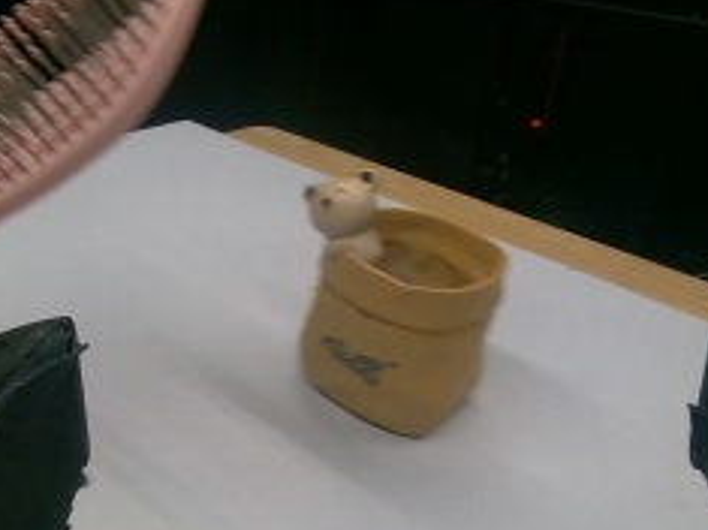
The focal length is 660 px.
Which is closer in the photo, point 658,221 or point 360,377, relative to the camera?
point 360,377

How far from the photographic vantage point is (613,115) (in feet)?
5.723

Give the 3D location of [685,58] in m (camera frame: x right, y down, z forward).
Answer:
(0.754, -0.469, 1.539)

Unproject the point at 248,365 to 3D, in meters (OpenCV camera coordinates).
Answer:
(-0.053, 0.050, 0.322)

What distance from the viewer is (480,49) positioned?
1.507m

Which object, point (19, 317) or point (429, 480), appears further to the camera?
point (19, 317)

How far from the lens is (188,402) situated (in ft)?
0.967

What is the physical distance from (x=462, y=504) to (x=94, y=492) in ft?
0.472

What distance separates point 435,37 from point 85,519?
145.8cm

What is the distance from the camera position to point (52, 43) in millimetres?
175

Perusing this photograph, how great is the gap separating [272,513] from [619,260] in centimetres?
35.5

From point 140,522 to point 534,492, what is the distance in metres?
0.157

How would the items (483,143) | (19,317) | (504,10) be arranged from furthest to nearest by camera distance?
(483,143), (504,10), (19,317)

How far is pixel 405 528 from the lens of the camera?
0.805ft

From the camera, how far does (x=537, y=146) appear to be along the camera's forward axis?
1990mm

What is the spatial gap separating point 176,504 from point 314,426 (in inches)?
2.79

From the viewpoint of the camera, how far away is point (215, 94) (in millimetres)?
1470

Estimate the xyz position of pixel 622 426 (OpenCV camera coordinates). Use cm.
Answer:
(12.6, 7.6, 30.8)

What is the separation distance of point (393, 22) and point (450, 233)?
1.347 meters

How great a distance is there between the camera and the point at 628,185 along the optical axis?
1.710 m

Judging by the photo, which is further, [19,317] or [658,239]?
[658,239]

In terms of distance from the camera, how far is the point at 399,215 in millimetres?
311

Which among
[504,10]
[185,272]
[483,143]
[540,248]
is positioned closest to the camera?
[185,272]
